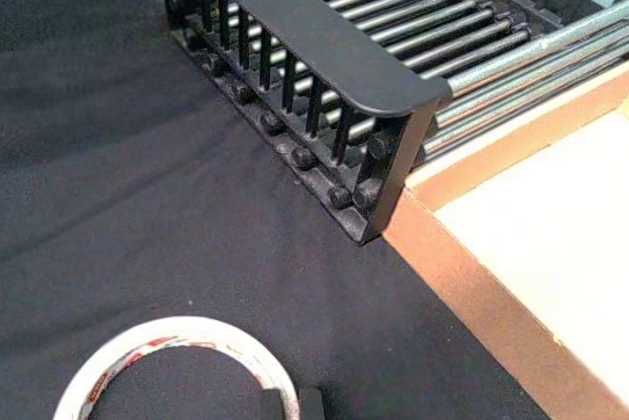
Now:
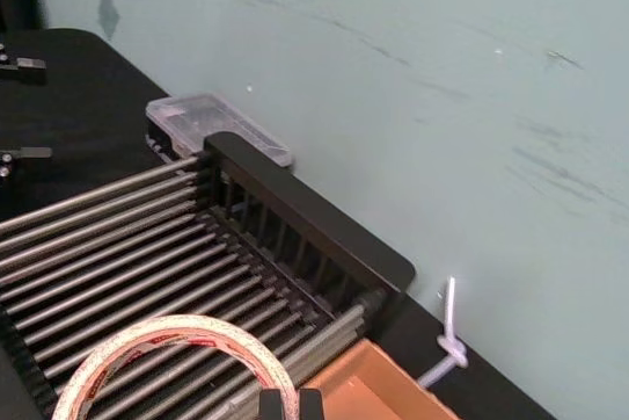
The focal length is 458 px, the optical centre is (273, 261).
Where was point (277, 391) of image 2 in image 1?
on the gripper
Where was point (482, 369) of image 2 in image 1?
out of view
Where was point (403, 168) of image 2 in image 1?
out of view
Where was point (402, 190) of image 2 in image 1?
out of view
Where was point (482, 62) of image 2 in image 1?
out of view
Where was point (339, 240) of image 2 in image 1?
out of view
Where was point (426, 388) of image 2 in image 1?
out of view
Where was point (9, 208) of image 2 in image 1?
out of view
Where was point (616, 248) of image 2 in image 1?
out of view
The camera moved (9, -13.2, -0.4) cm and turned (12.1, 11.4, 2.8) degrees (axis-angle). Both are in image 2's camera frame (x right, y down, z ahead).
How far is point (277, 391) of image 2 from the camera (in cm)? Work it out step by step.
In image 1: it moves with the camera, so can't triangulate
Estimated depth ≈ 17.2 cm
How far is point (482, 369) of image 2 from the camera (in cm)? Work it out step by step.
In image 1: out of view, so can't triangulate
Estimated depth ≈ 37.0 cm
